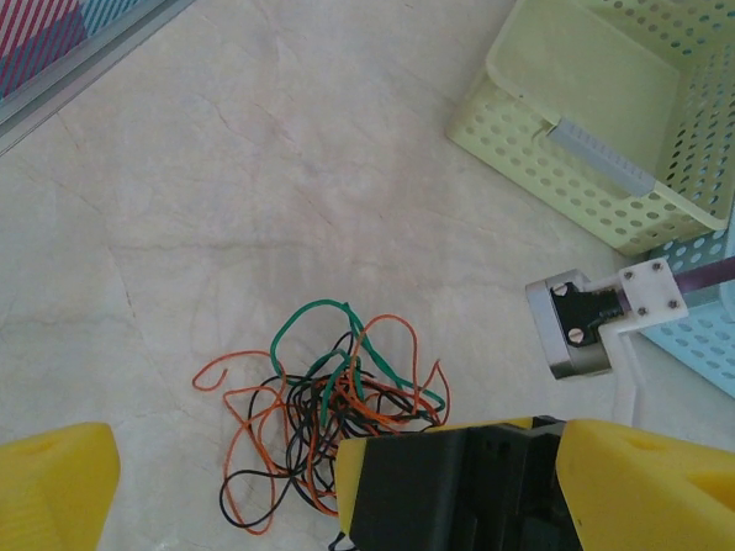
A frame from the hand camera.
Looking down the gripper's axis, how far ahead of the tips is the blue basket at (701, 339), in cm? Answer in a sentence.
Depth-wise, along the approach, the blue basket at (701, 339) lies in front of the fingers by 21.9 cm.
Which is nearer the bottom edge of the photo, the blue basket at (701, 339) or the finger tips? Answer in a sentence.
The finger tips are nearer the bottom of the photo than the blue basket at (701, 339).
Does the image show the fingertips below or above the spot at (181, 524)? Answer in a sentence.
The fingertips appear above the spot at (181, 524) in the image.
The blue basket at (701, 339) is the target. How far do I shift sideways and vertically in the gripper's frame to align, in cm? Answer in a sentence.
Aligning the claw with the blue basket at (701, 339) in the gripper's frame takes 26.5 cm to the right and 12.8 cm down.
